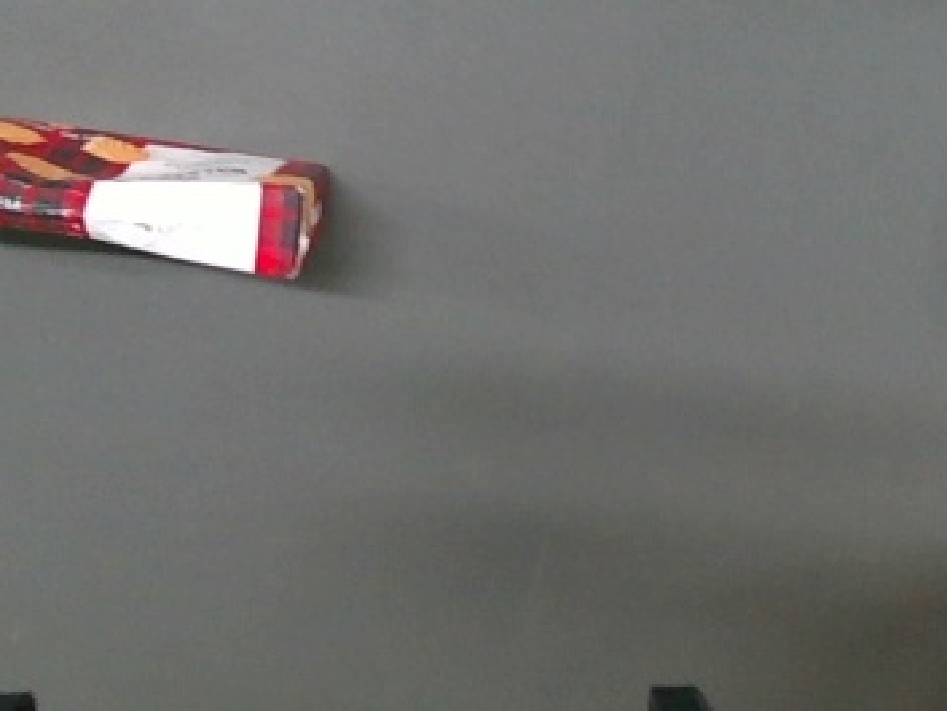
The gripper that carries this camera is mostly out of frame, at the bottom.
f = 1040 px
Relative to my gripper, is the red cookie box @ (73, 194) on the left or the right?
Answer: left
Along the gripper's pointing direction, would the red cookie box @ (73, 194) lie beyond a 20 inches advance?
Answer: nope
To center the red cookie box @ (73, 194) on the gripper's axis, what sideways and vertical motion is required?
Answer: left: 5.2 inches / up: 3.0 inches
